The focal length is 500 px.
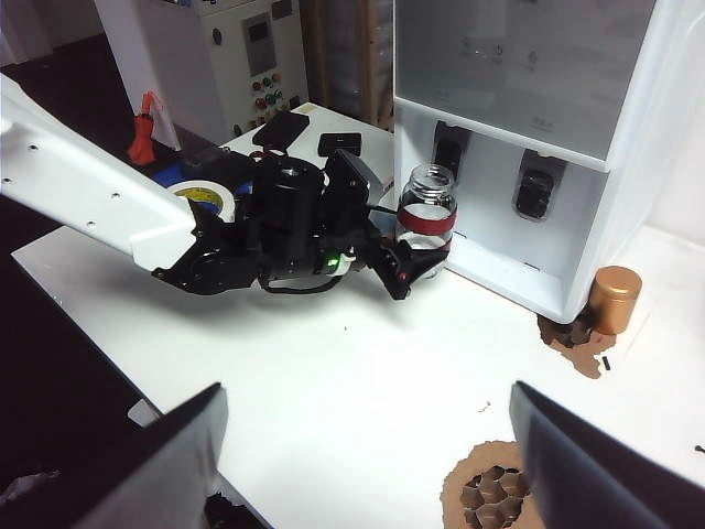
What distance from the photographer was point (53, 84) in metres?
3.086

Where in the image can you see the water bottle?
(426, 220)

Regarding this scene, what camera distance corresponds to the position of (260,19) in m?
1.907

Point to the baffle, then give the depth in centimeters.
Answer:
(449, 149), 54.1 centimeters

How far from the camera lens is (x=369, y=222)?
1.695 ft

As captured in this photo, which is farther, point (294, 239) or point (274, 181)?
point (294, 239)

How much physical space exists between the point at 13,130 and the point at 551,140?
0.419 m

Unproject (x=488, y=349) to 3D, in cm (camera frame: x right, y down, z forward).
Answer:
(14.4, 9.6, 55.8)

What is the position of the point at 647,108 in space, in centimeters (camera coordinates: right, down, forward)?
(22.8, -12.3, 39.8)

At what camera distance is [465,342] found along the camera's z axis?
0.568 metres

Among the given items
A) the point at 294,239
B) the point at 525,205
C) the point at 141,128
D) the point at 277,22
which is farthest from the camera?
the point at 141,128

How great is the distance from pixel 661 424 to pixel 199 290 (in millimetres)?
455

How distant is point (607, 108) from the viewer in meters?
0.398

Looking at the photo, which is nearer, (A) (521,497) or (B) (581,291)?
(A) (521,497)

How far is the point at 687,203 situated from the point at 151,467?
746mm

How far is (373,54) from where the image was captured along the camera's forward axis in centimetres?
219.9

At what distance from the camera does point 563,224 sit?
53.3 cm

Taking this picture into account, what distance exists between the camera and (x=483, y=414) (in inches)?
19.70

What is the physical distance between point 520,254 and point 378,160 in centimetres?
33.6
